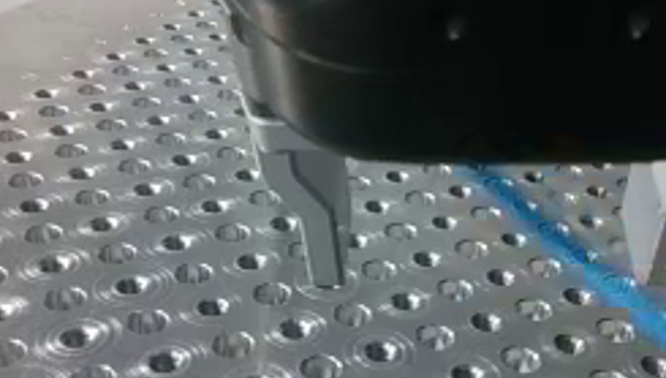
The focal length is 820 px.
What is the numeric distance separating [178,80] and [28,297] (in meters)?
0.13

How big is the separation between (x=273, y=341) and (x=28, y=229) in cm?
7.4

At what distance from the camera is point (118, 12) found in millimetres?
363

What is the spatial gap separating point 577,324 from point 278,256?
3.00 inches

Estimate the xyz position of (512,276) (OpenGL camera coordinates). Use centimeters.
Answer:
(4.6, -2.2, -20.9)

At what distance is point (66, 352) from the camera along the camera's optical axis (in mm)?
176

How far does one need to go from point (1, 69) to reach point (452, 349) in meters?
0.20

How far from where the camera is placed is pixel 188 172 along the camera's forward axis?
0.806 feet

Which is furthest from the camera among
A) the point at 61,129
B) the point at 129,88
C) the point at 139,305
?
the point at 129,88

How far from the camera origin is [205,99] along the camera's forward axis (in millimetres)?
291

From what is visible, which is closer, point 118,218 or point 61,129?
point 118,218

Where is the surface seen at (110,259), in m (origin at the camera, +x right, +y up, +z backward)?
(-0.054, -0.017, -0.210)

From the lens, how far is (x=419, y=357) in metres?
0.18

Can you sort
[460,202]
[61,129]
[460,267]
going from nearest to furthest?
[460,267] → [460,202] → [61,129]

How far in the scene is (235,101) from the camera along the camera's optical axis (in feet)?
0.96

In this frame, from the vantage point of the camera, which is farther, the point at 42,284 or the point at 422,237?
the point at 422,237

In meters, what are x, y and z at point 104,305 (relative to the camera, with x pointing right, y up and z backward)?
(-0.050, -0.026, -0.190)

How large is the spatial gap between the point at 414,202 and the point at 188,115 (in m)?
0.09

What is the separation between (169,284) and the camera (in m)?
0.20

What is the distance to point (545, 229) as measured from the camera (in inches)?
9.08

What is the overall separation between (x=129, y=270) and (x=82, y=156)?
0.06 metres

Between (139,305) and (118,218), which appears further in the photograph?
(118,218)

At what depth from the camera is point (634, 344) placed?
0.19 meters
